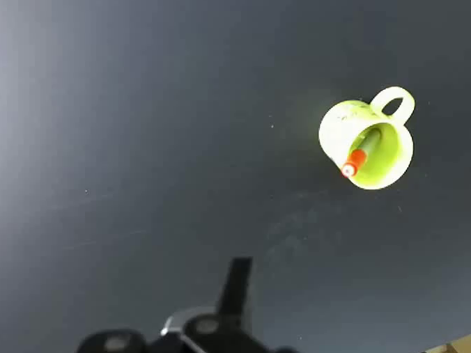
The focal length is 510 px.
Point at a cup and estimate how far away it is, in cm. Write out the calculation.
Location: (342, 130)
Endpoints: (327, 155), (408, 131)
Size in the image = sqrt((408 - 327)^2 + (155 - 131)^2) = 84 px
Actual size: about 10.3 cm
Distance from the camera = focal length * actual size / size in the image = 510 * 10.3 / 84 = 62.5 cm
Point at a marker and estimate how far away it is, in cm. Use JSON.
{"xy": [358, 161], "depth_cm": 57.3}
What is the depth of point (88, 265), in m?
0.657
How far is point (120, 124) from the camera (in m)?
0.591
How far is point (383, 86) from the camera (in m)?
0.666
